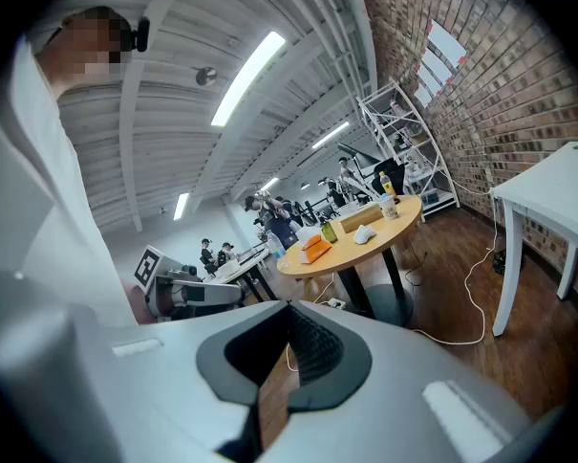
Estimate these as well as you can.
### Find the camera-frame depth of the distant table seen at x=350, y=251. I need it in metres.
I'd estimate 0.560m.

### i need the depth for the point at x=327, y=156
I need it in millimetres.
I'd say 4236mm.

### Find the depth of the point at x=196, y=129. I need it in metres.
1.882m from the camera.

